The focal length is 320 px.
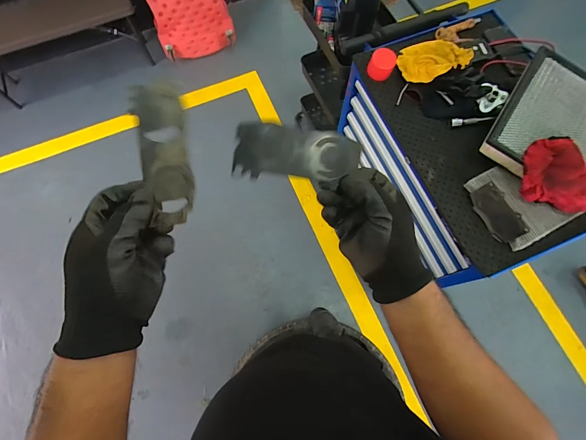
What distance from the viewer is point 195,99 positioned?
203.3 centimetres

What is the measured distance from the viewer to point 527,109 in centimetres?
74.3

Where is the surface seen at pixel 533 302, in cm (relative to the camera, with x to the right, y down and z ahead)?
(125.0, 42.7, 165.9)

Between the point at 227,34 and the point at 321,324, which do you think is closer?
the point at 321,324

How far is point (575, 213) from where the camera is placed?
71.4 cm

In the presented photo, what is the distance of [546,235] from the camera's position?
0.720 metres

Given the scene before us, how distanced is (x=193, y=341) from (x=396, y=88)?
4.748 ft

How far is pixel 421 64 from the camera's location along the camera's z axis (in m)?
0.856

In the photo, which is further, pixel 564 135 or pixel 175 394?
pixel 175 394

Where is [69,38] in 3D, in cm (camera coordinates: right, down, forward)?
(-150.7, -122.2, 215.6)

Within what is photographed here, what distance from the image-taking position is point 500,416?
30.4 cm

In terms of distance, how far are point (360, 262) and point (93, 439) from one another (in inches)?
11.39

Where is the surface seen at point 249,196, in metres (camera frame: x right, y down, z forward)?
(-0.231, -0.126, 1.684)

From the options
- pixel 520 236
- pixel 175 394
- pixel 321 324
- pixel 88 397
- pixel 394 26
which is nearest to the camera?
pixel 88 397

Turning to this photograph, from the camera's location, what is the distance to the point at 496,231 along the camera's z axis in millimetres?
740

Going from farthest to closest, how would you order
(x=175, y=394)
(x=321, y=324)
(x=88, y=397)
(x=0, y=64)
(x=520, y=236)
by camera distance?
(x=0, y=64)
(x=175, y=394)
(x=321, y=324)
(x=520, y=236)
(x=88, y=397)

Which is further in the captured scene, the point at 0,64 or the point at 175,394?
the point at 0,64

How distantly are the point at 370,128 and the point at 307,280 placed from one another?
890 mm

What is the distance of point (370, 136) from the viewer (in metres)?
1.002

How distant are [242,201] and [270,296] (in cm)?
51.4

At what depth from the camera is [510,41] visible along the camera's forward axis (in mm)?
900

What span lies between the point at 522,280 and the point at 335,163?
1.817 meters

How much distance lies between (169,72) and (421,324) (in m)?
2.520
